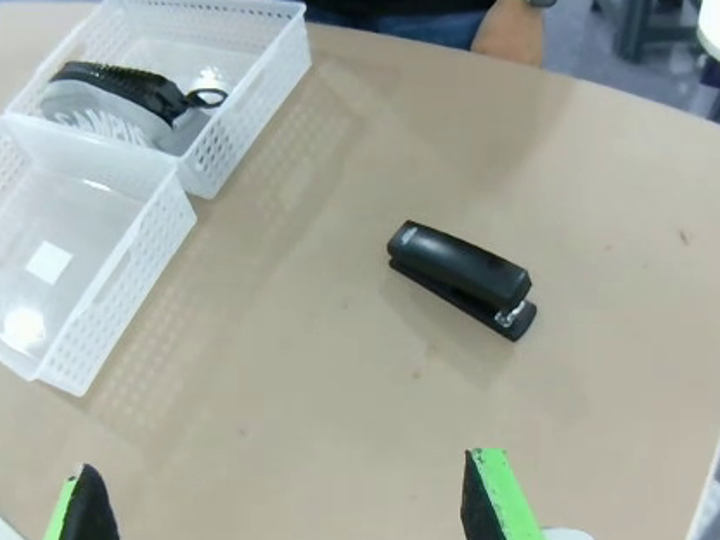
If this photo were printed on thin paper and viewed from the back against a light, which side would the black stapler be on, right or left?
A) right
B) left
B
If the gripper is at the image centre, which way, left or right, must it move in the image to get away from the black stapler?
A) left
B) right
A
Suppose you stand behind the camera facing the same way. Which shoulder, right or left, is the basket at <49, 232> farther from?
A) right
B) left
A
